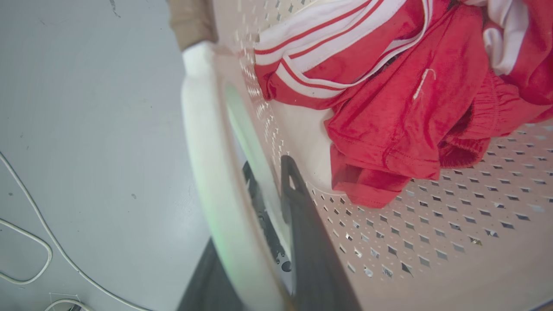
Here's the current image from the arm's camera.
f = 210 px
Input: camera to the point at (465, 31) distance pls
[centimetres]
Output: ~20.7 cm
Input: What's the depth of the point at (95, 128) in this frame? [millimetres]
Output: ~462 mm
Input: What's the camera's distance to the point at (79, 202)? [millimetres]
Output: ~481 mm
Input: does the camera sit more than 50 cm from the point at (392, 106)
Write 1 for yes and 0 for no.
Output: 0
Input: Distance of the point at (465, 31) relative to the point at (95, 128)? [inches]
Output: ~25.8 in
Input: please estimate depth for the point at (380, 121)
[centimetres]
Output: ~22.7 cm
